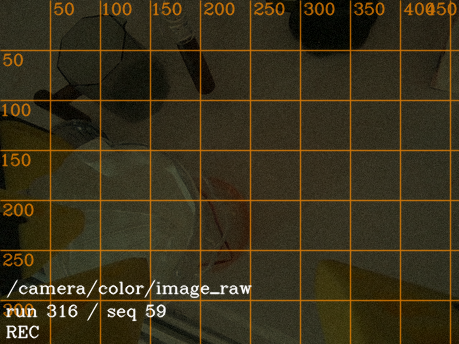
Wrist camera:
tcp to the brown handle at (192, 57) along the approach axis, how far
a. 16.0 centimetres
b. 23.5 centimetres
b. 23.5 centimetres
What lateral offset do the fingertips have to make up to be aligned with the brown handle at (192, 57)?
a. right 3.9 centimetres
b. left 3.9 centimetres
b. left 3.9 centimetres
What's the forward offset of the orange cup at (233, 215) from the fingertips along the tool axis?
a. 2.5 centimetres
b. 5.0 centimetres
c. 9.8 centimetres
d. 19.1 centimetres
d. 19.1 centimetres
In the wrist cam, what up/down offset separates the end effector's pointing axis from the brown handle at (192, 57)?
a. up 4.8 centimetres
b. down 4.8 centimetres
a. up 4.8 centimetres
